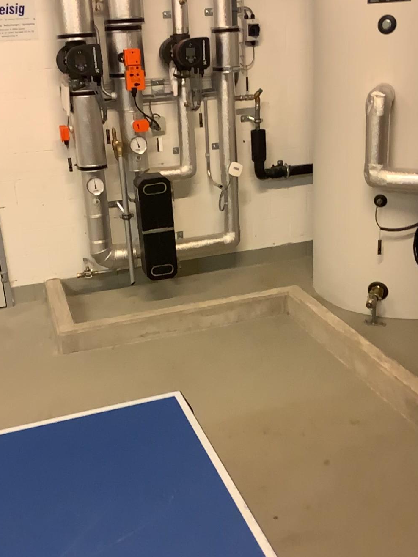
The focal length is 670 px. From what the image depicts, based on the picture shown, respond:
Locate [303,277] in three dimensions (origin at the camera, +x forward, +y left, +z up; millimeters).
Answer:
(4191, -591, 7)

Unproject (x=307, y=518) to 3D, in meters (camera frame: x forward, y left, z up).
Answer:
(2.22, -0.32, -0.78)

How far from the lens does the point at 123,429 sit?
140 cm

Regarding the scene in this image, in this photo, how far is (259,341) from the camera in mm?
3433

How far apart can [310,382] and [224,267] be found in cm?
140

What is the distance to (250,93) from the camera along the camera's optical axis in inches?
160

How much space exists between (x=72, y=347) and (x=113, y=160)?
3.60ft

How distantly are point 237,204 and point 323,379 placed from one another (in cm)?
161

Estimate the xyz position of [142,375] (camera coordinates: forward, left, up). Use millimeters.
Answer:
(3166, 312, -454)

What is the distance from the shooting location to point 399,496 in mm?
2302

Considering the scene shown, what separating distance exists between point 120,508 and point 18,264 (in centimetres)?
306

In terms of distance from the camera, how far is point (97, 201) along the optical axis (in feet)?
12.8

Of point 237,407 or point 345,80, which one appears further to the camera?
point 345,80

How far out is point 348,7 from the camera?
321cm

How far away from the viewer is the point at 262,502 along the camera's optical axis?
90.4 inches

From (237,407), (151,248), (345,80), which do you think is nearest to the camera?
(237,407)

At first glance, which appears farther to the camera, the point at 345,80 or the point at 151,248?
the point at 151,248

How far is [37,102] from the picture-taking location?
3729 millimetres

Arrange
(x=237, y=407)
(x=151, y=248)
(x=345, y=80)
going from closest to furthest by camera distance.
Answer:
(x=237, y=407) → (x=345, y=80) → (x=151, y=248)

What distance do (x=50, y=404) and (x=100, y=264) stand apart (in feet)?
4.16

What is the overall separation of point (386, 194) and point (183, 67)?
1348 millimetres

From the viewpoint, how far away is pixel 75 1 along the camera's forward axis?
3374 millimetres
